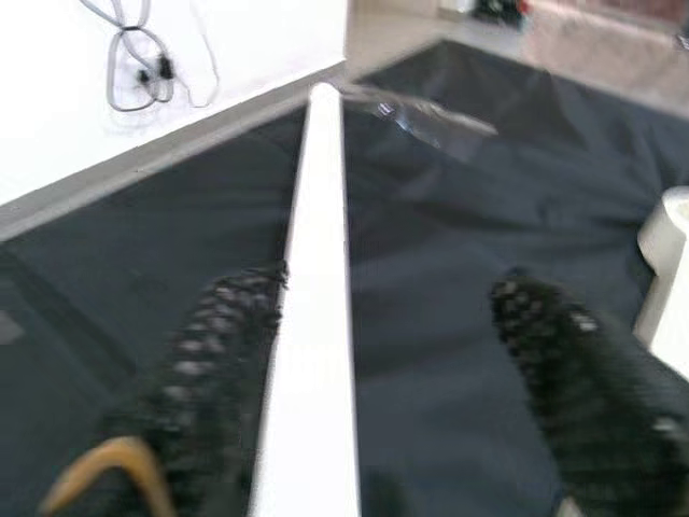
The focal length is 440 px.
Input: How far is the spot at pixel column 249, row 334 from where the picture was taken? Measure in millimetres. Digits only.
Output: 78
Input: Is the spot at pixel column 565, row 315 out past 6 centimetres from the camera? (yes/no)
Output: yes
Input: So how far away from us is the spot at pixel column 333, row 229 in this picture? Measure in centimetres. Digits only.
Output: 24.9
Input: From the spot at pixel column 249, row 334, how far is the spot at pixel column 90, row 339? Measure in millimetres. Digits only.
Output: 186
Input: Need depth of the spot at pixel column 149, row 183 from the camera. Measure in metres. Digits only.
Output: 0.316
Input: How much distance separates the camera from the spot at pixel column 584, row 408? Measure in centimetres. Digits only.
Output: 6.7
